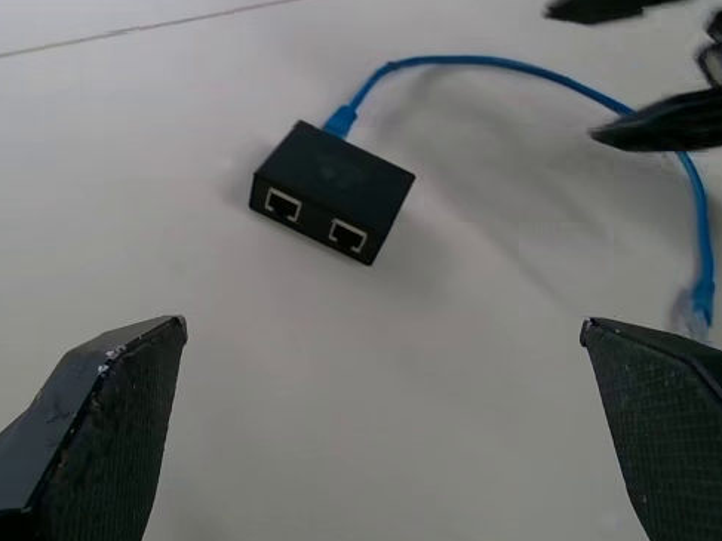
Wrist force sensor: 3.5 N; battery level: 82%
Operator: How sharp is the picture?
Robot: Somewhat soft and slightly blurry
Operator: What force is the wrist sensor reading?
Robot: The wrist force sensor reads 3.5 N.
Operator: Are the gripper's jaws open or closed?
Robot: The gripper's jaws are wide open, with nothing held between them.
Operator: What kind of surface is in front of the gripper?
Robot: It is a plain, smooth, whitish surface with a thin line near the top left.
Operator: Along the viewing direction, how far away is the small black box at pixel (331, 191), in centimetres?
Robot: 21.8 cm.
